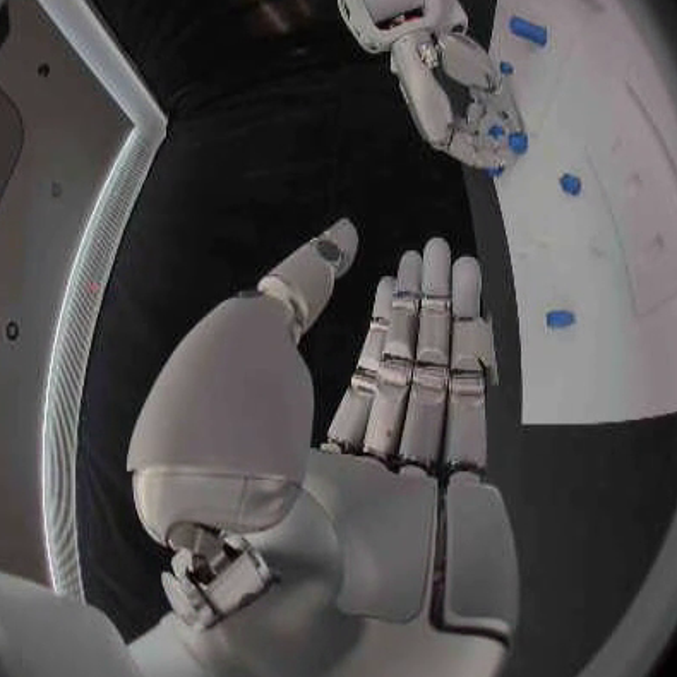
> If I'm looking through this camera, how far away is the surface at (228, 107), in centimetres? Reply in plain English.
It's roughly 98.8 cm from the lens.
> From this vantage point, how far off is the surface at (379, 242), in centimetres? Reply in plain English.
I'd say 67.7 cm.
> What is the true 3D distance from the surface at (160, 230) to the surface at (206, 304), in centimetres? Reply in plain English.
I get 55.1 cm.
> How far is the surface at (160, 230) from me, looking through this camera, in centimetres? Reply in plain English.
Estimated at 90.1 cm.
